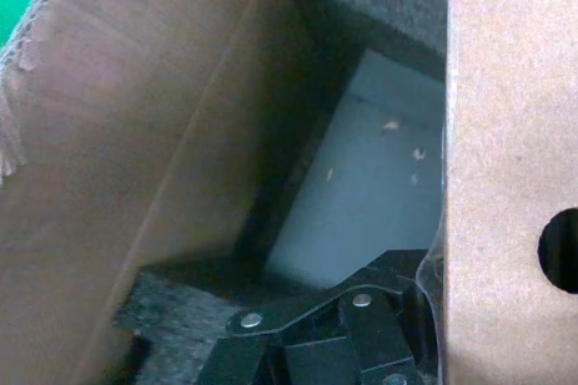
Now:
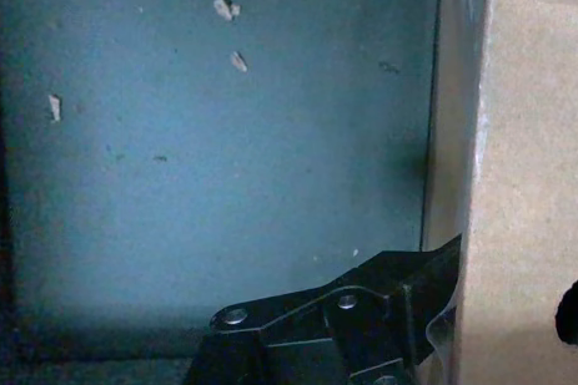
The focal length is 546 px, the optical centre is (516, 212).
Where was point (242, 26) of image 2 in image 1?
[422, 164]
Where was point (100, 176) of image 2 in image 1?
[332, 208]
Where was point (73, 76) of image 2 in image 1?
[343, 163]
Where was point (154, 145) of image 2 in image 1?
[361, 202]
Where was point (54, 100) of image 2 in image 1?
[331, 170]
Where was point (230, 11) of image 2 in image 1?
[420, 157]
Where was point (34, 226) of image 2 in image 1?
[295, 220]
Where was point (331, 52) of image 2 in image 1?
hidden
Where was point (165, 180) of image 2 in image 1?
[358, 219]
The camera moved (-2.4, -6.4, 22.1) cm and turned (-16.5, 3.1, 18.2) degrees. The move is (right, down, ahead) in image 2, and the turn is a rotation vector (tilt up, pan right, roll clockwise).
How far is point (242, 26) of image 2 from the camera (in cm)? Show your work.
Match in image 1: (422, 164)
Lens distortion: small
Without the rotation = (422, 164) rotated by (16.5, -3.1, -18.2) degrees = (348, 38)
Disparity in x = 348 - 242 = 106 px
Pixels from centre = 348 - 516 = -168 px
Depth = (focal length * move right - pixels from centre * move ahead) / disparity = (546 * (-2.4) - (-168) * 22.1) / 106 = (-1310.4 - (-3712.8)) / 106 = 2402.4 / 106 = 22.7 cm
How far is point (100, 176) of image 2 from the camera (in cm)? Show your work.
Match in image 1: (332, 208)
Lens distortion: too large to triangulate
Depth ≈ 22.0 cm
